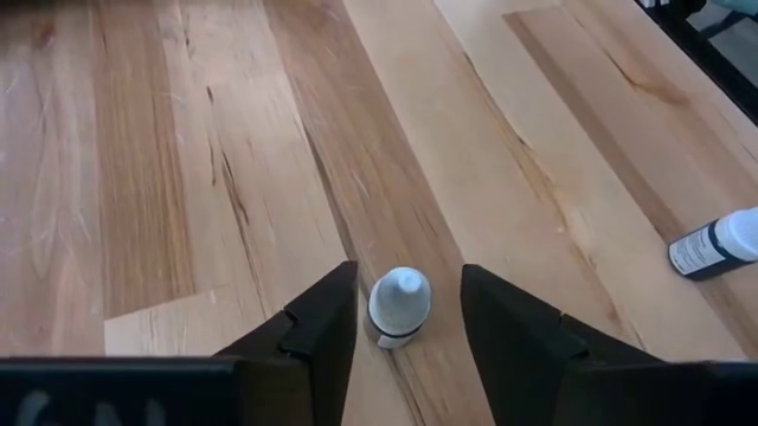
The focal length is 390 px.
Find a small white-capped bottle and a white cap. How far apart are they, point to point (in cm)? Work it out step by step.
Small white-capped bottle: pixel (717, 249), depth: about 14.0 cm
White cap: pixel (400, 291), depth: about 9.9 cm
Offset in the image plane: about 11.9 cm
Depth offset = 14.0 - 9.9 = 4.1 cm
Total distance = sqrt(offset in the image plane^2 + depth offset^2) = sqrt(11.9^2 + 4.1^2) = 12.6 cm
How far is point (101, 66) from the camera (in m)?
0.19
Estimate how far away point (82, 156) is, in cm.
16.2
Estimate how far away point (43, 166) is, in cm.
15.9
